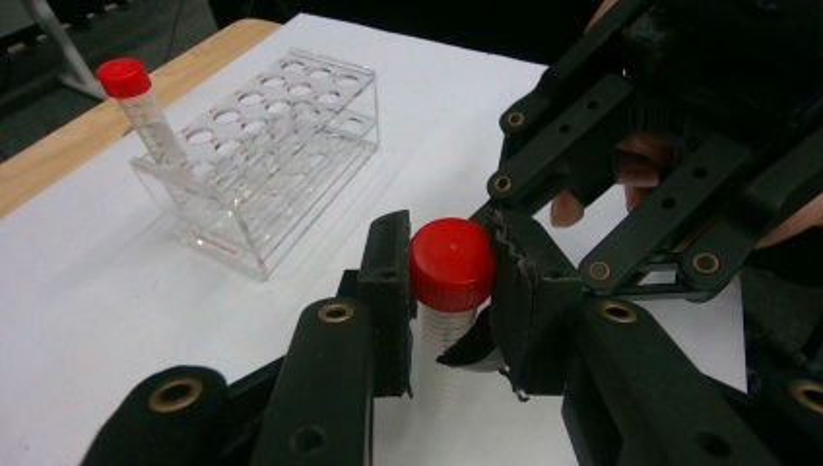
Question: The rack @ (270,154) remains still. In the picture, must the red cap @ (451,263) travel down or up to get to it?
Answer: up

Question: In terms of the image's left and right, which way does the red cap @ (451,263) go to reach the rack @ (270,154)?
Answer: left

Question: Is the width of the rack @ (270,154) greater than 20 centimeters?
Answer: no

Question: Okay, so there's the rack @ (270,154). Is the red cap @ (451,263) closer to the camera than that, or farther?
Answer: closer

